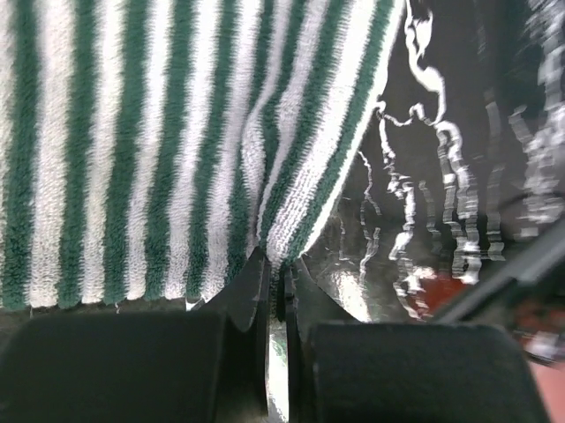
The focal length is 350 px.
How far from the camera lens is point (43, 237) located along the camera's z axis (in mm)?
129

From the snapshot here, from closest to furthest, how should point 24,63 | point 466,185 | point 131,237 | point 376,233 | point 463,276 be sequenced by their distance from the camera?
point 24,63, point 131,237, point 376,233, point 466,185, point 463,276

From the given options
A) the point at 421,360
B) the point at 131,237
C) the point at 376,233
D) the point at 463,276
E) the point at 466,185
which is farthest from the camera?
the point at 463,276

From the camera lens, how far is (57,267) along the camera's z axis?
0.135m

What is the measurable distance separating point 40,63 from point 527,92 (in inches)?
12.38

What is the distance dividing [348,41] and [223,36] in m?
0.051

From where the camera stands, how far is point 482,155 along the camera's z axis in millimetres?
258

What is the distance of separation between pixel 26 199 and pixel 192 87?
75 millimetres

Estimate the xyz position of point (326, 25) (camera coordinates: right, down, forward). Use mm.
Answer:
(18, -79, 142)

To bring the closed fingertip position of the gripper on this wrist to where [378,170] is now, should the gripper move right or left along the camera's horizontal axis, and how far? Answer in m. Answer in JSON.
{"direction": "right", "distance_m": 0.060}

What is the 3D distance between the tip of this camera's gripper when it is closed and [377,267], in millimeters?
107

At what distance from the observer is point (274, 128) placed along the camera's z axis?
151 millimetres

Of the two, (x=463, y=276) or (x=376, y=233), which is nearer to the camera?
(x=376, y=233)

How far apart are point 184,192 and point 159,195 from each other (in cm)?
1.1

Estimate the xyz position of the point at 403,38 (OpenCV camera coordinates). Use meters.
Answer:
(0.070, -0.103, 0.198)

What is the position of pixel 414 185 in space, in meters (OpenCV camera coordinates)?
(0.088, -0.020, 0.231)

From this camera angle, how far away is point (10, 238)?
125 mm

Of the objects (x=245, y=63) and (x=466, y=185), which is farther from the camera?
(x=466, y=185)

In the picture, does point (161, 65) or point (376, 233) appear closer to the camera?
point (161, 65)

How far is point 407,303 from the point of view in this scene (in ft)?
0.844

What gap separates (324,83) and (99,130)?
90mm

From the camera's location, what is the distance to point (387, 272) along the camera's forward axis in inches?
9.39

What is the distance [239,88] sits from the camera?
0.484ft

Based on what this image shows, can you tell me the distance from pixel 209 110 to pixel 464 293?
0.858 ft

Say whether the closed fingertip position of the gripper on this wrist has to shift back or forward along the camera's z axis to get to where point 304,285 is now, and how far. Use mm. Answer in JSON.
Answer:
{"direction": "back", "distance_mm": 38}

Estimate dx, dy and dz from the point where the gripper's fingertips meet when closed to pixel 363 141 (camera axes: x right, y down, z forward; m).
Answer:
(0.049, -0.062, 0.053)

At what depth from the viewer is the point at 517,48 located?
248 millimetres
